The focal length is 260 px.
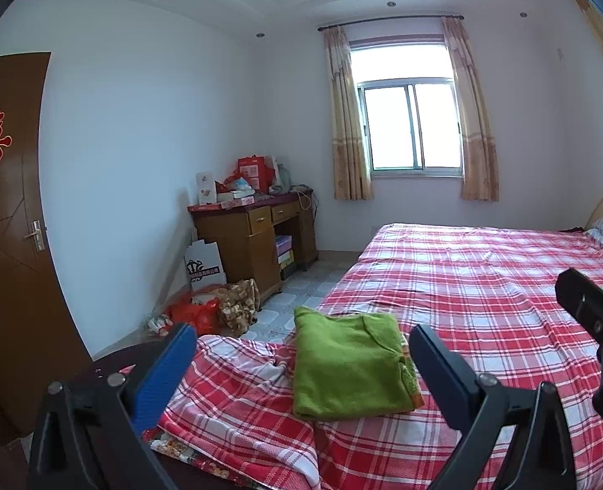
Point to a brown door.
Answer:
[7, 227]

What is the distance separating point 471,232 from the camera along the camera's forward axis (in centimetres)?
127.2

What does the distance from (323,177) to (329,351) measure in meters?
2.350

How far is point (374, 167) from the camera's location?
2430 mm

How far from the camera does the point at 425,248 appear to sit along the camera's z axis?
109.8 centimetres

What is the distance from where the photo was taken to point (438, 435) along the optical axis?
10.38 inches

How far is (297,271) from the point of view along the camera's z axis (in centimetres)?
249.7

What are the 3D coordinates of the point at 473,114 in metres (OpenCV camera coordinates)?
(1.555, -1.198, 1.704)

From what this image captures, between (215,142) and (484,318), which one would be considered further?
(215,142)

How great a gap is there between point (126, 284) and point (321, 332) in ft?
5.051

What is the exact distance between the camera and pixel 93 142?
1109 mm

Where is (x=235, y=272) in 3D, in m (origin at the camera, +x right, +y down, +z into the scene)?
(-0.507, 0.207, 1.902)

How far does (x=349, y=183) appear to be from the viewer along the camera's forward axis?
94.56 inches

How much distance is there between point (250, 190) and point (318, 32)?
6.670 feet

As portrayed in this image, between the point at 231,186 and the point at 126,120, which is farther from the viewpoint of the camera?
the point at 231,186

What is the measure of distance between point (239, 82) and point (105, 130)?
1612mm

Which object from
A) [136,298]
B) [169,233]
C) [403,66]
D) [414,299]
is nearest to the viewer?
[414,299]

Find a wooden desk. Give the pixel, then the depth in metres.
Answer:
(253, 239), 1.811 metres

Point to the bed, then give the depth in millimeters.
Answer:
(495, 284), 659 millimeters

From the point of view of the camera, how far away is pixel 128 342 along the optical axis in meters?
1.371

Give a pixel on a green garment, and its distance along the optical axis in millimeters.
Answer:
[349, 368], 384 millimeters
